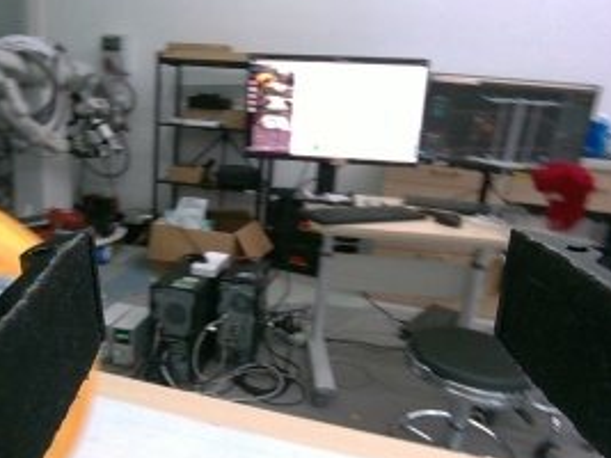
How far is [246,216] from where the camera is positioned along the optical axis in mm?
2977

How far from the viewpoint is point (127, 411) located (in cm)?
49.7

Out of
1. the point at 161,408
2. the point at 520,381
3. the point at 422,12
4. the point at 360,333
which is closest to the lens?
the point at 161,408

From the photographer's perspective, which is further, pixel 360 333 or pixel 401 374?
pixel 360 333

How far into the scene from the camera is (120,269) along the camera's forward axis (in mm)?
2702

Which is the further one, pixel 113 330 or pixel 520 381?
pixel 113 330

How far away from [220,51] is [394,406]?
2.376 m

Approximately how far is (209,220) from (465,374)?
1.932 m

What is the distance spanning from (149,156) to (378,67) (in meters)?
2.152

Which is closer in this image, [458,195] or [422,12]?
[458,195]

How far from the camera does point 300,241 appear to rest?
2914 millimetres

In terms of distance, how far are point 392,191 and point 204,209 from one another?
1037 mm

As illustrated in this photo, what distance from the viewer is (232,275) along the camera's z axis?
182.1 centimetres

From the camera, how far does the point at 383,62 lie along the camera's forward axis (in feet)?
5.904

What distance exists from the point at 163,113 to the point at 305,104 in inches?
76.34

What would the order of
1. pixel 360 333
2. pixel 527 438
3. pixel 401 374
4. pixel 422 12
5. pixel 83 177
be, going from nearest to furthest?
pixel 527 438 < pixel 401 374 < pixel 360 333 < pixel 422 12 < pixel 83 177

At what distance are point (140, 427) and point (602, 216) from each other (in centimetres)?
274.6

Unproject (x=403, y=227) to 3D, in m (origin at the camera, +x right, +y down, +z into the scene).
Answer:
(0.305, -0.003, 1.624)

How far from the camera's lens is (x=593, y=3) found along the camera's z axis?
2848 mm

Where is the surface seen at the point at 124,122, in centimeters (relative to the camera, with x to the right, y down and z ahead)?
(-125.1, -73.7, 332.2)

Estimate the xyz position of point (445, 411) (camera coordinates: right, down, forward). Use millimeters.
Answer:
(502, 664, 1864)

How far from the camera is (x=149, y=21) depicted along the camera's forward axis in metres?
3.343

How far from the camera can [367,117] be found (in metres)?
1.829
